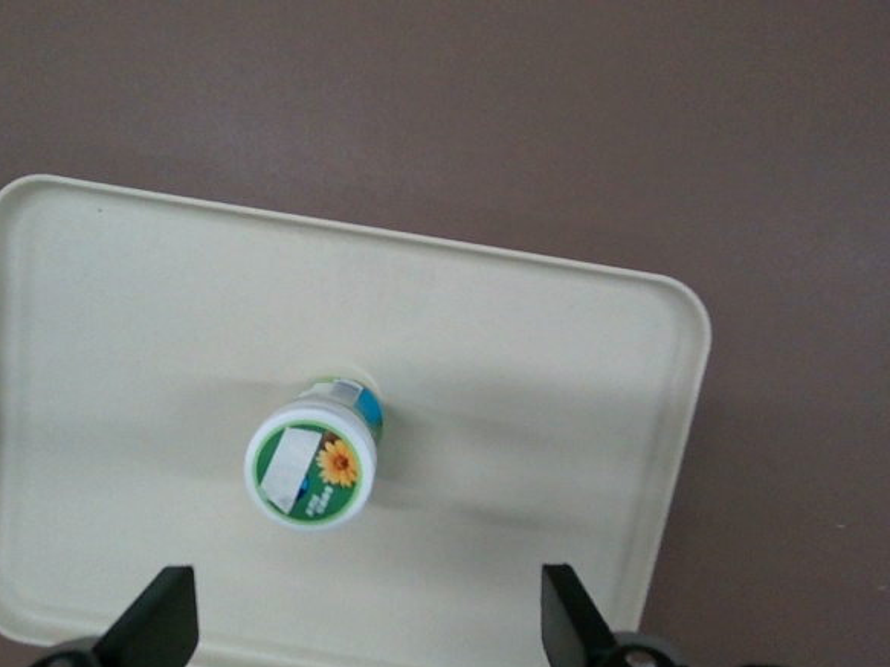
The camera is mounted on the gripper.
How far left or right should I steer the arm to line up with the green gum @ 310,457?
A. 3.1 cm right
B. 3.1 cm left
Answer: B.
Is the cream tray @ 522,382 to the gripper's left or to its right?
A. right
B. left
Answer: A.
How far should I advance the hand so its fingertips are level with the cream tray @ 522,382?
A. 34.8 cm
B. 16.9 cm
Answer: B.
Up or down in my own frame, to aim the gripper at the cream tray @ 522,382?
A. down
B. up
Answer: B.
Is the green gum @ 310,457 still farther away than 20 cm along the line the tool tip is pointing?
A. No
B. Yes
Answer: A.
